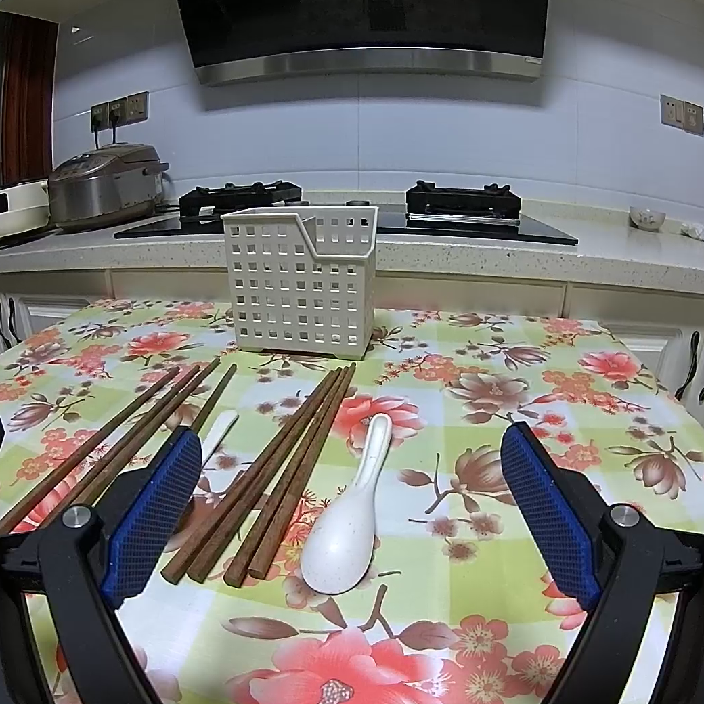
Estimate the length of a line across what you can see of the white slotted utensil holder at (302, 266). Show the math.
Real size ≈ 14.9 cm
Edge pixels: (229, 283), (373, 283)
Apparent size = 373 − 229 = 144 px
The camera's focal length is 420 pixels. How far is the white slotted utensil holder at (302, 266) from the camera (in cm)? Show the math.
Distance = focal length × real size ÷ apparent size = 420 × 14.9 ÷ 144 = 43.5 cm
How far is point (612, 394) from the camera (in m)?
0.343
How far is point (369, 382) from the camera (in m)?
0.384
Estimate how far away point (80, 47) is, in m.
1.034
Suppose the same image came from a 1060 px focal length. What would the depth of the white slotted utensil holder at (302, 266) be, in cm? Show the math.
Distance = focal length × real size ÷ apparent size = 1060 × 14.9 ÷ 144 = 109.7 cm
